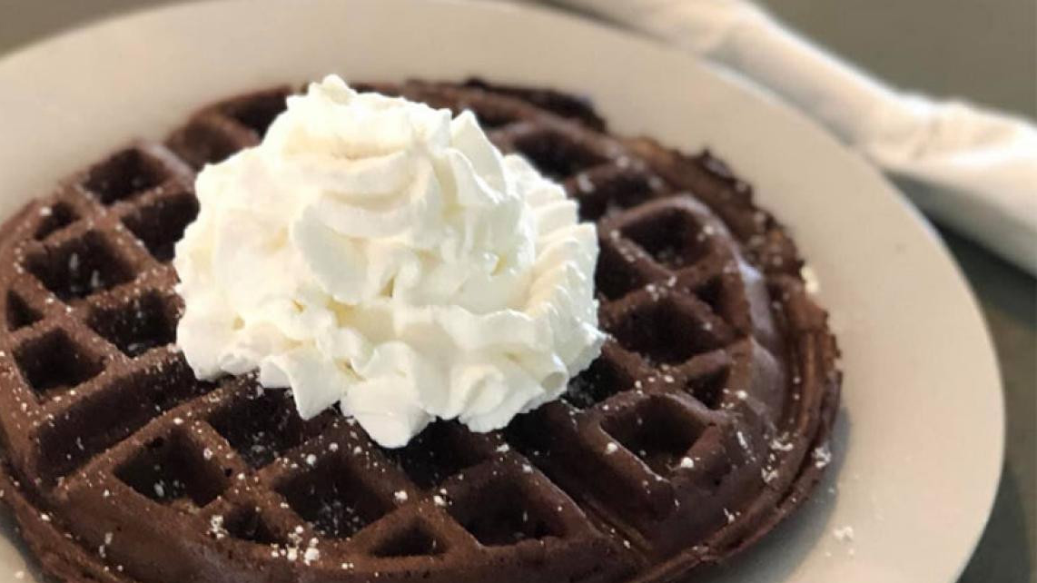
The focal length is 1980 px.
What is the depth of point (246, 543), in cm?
38.5
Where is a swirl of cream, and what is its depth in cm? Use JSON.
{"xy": [388, 267], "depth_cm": 39.8}
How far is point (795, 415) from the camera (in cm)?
44.1
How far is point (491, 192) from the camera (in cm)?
40.7
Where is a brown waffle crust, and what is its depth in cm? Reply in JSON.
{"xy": [439, 499], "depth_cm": 39.6}
